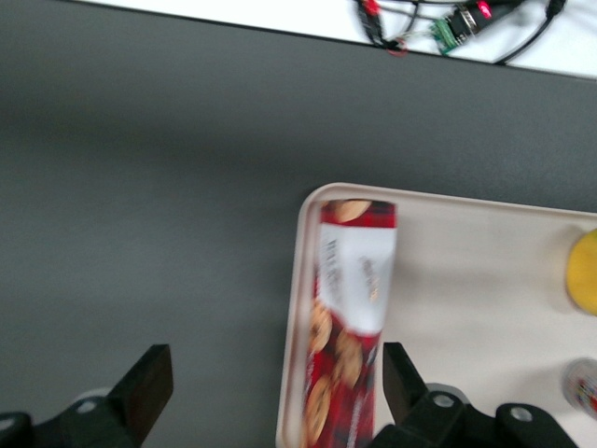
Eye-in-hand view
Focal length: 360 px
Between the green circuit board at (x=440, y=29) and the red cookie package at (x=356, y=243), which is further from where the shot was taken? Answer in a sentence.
The more distant is the green circuit board.
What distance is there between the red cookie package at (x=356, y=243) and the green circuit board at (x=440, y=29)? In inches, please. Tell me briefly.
9.0in
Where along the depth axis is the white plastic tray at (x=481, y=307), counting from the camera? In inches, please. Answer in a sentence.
That's 13.5in.
